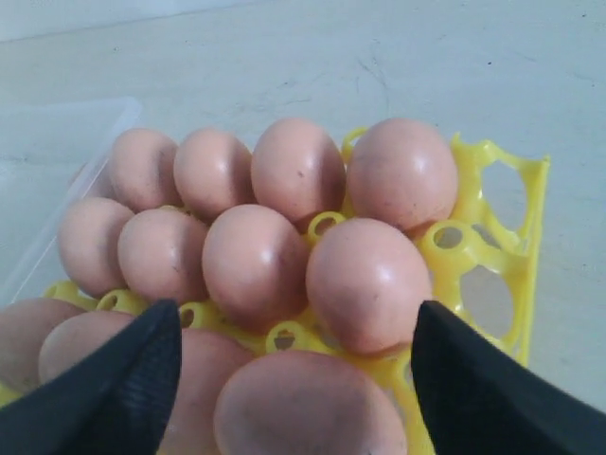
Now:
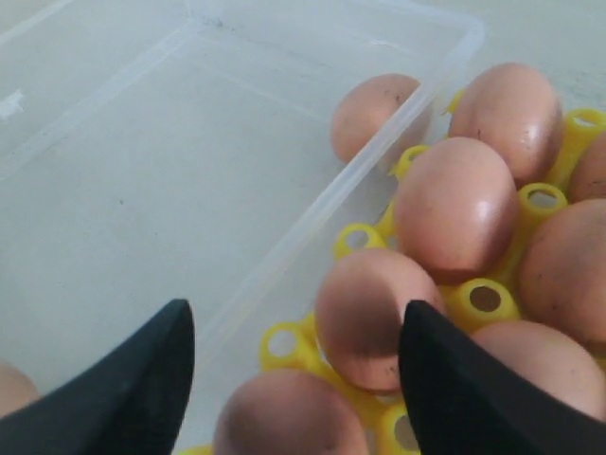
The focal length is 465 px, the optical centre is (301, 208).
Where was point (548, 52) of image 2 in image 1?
[244, 90]
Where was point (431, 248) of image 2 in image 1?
[83, 281]
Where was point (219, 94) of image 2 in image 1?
[20, 216]
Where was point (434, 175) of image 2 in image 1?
[63, 232]
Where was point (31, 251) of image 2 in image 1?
out of view
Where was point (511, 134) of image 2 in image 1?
[132, 180]
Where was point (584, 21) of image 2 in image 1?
[269, 55]
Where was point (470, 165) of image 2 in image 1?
[81, 217]
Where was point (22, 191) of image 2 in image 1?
out of view
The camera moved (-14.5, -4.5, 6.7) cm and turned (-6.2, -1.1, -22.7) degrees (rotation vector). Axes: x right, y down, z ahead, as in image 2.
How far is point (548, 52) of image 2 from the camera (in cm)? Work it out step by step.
Same point in image 1: (244, 90)
Lens distortion: small
Without the rotation = (244, 90) rotated by (6.2, 1.1, 22.7) degrees = (313, 24)
Shift in x = 313 − 548 = -235 px
Pixels from centre = 313 − 301 = 12 px
Depth = (focal length × move right − pixels from centre × move ahead) / shift = (465 × (-14.5) − 12 × 6.7) / (-235) = (-6742.5 − 80.4) / (-235) = -6822.9 / (-235) = 29.0 cm
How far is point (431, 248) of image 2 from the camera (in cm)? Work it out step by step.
Same point in image 1: (83, 281)
Lens distortion: small
Without the rotation = (83, 281) rotated by (6.2, 1.1, 22.7) degrees = (92, 144)
Shift in x = 92 − 431 = -339 px
Pixels from centre = 92 − 301 = -209 px
Depth = (focal length × move right − pixels from centre × move ahead) / shift = (465 × (-14.5) − (-209) × 6.7) / (-339) = (-6742.5 − (-1400.3)) / (-339) = -5342.2 / (-339) = 15.8 cm
